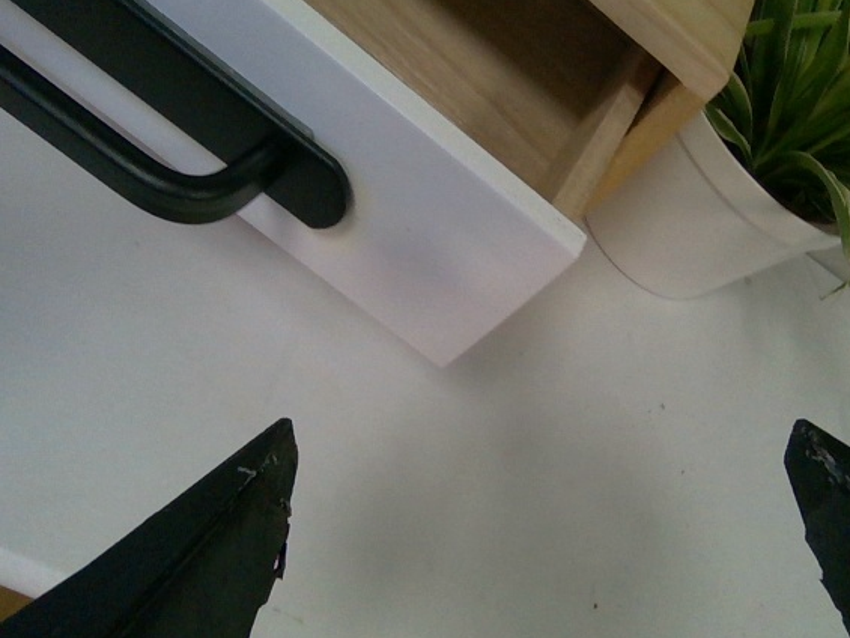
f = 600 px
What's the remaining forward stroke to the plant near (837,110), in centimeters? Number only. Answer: 26.8
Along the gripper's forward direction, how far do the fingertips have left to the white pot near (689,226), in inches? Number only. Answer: 10.9
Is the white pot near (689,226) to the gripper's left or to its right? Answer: right
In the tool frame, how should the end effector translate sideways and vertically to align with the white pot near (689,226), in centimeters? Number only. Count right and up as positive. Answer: (12.3, -7.8)
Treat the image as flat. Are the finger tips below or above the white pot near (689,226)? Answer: below
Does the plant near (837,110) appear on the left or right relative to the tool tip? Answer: right
